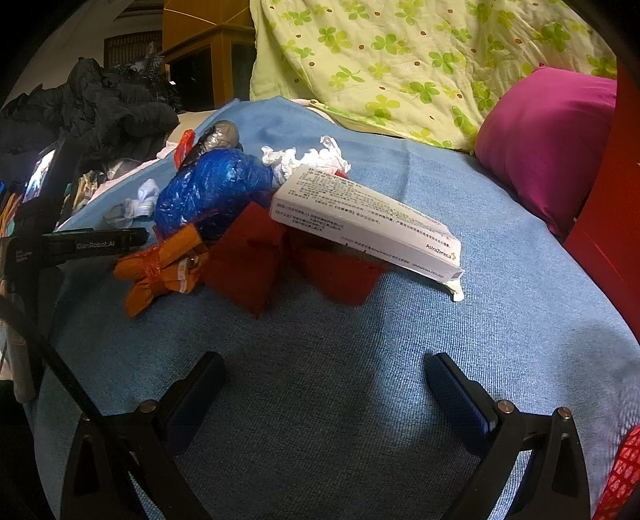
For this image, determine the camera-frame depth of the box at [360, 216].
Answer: 11.8 cm.
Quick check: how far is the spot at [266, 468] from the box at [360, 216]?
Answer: 12.0 cm.
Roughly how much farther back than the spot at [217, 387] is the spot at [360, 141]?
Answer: 32.6 cm.
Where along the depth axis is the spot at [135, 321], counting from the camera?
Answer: 11.6 cm.
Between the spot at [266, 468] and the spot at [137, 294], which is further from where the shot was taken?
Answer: The spot at [137, 294].
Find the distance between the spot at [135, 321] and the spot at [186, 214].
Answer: 7.7 cm.
